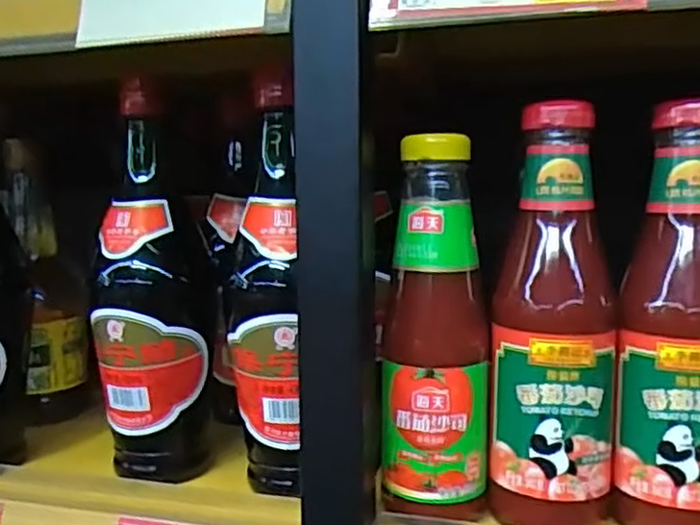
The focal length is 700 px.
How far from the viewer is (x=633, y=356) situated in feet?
1.092

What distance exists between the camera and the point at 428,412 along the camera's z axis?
1.087ft

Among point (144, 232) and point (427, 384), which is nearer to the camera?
point (427, 384)

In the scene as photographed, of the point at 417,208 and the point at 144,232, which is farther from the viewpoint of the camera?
the point at 144,232

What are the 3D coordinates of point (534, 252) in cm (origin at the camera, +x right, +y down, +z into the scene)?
(8.6, -0.5, 33.3)

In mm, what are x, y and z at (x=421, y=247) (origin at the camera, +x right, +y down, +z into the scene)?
(34, -7, 335)

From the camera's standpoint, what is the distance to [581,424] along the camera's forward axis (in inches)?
12.80

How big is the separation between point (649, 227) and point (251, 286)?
0.648 feet

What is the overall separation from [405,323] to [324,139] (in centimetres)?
9.9

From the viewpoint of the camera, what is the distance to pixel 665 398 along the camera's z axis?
32.2 cm

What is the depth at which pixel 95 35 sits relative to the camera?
333 millimetres

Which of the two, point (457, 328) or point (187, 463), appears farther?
point (187, 463)

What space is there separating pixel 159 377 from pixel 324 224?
0.488 feet

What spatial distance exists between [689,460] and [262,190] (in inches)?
9.43

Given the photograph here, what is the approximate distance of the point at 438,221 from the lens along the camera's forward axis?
331mm

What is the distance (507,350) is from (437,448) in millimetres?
57

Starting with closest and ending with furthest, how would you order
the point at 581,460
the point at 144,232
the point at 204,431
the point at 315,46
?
1. the point at 315,46
2. the point at 581,460
3. the point at 144,232
4. the point at 204,431

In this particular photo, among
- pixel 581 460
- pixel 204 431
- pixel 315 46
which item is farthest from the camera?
pixel 204 431

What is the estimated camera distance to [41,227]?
509 millimetres

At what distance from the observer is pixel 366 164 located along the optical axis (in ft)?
1.017

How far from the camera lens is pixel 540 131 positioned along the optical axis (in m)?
0.329

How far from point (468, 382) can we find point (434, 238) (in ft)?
0.229

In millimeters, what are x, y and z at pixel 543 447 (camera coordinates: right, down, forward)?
(88, 85, 325)
